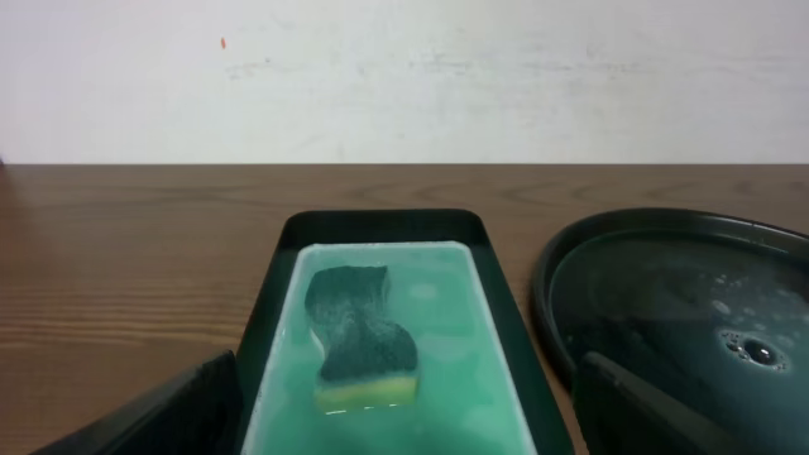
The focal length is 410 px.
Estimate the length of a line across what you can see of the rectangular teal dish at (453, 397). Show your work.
Physical size ≈ 21.0 cm
Edge pixels: (245, 332), (525, 332)
Size in pixels = 525 − 245 = 280 px
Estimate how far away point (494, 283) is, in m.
0.36
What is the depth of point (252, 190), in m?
0.53
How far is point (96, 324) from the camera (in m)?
0.33
